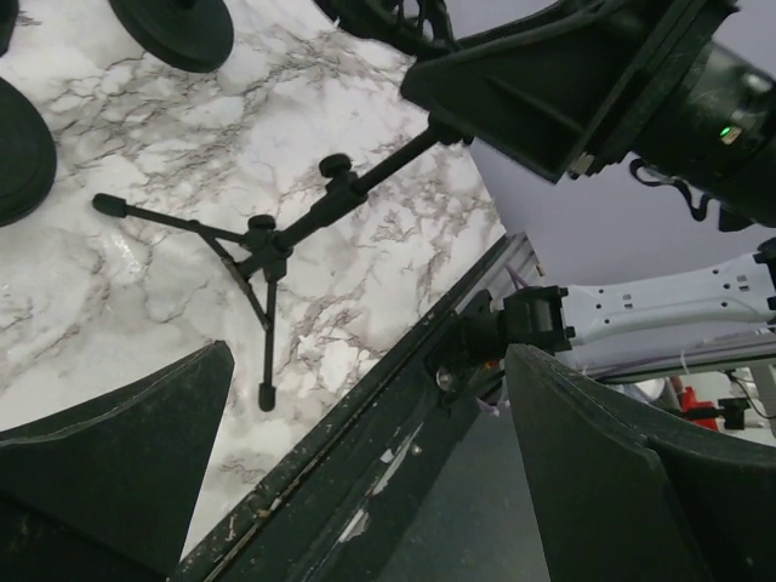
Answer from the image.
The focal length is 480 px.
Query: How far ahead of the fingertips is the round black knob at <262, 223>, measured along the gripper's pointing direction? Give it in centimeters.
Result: 19.5 centimetres
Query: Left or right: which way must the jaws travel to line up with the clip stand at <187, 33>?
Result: left
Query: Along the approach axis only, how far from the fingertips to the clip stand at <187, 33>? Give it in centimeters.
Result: 35.9 centimetres
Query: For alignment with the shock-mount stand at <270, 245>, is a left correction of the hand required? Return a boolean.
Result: true
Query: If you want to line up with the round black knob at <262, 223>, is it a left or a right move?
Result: left
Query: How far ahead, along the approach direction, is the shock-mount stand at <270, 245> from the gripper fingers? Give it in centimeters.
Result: 17.8 centimetres
